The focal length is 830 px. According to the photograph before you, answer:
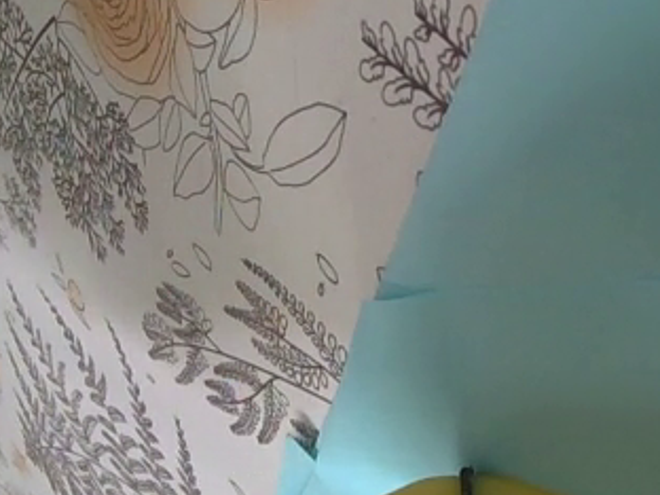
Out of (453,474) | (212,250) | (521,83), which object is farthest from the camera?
(212,250)

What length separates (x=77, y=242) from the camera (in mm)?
182

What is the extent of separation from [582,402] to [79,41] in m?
0.107

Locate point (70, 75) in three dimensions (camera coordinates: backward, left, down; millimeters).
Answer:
(-152, 45, -31)

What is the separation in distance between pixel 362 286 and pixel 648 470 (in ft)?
0.132

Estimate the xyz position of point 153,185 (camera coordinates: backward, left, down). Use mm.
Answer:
(-139, 28, -10)

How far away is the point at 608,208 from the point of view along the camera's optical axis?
2.52 inches

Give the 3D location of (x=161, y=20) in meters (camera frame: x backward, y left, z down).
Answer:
(-0.117, 0.023, -0.031)

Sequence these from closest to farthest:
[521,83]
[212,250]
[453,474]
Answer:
[521,83] < [453,474] < [212,250]

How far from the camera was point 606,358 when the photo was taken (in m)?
0.070

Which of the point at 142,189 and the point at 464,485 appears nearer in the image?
the point at 464,485

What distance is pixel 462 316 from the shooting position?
0.084 metres

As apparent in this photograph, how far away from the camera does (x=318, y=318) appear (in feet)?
0.361

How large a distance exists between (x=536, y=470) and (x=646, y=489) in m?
0.014

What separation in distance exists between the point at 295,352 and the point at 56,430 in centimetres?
16.1

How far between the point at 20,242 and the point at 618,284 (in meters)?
0.181

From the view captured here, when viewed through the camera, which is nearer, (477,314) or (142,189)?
(477,314)

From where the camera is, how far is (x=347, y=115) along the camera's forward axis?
90 millimetres

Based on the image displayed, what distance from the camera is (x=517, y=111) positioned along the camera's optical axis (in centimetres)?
6.9

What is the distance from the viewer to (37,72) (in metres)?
0.167

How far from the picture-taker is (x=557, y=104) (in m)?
0.065

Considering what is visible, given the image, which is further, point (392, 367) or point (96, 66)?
point (96, 66)
